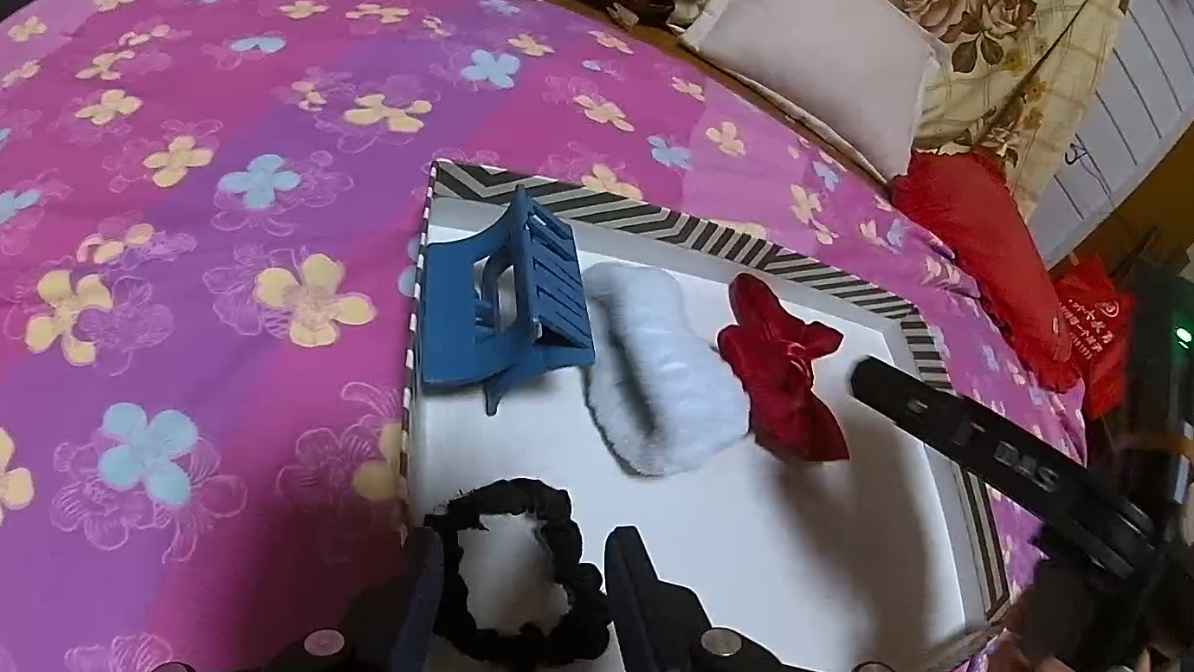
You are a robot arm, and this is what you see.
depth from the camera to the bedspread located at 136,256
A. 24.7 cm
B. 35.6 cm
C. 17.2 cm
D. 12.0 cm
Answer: C
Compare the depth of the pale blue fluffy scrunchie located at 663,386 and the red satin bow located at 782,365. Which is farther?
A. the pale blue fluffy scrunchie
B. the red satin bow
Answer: B
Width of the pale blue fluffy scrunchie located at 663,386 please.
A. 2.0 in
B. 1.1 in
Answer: A
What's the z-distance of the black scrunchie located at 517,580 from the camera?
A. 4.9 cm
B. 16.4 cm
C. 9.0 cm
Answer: B
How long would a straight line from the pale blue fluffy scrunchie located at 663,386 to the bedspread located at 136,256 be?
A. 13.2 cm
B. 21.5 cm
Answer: B
